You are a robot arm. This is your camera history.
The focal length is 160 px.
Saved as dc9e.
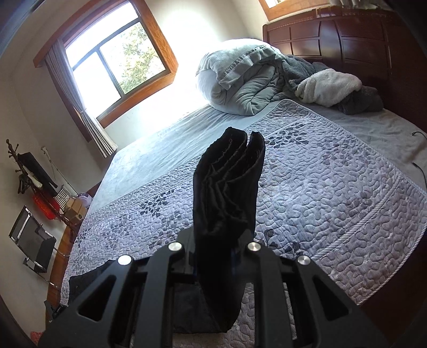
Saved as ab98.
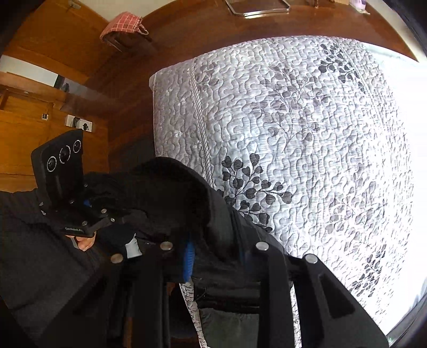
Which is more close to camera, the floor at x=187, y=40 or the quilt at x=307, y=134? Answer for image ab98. The quilt.
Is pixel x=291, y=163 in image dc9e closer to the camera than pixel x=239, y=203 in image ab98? No.
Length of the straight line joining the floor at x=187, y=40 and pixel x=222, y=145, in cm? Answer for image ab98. 129.3 cm.
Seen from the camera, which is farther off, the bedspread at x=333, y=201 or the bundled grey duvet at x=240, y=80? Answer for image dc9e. The bundled grey duvet.
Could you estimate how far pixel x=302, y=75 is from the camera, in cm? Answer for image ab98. 30.6 cm.
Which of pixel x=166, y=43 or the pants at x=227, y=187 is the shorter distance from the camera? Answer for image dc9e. The pants at x=227, y=187.
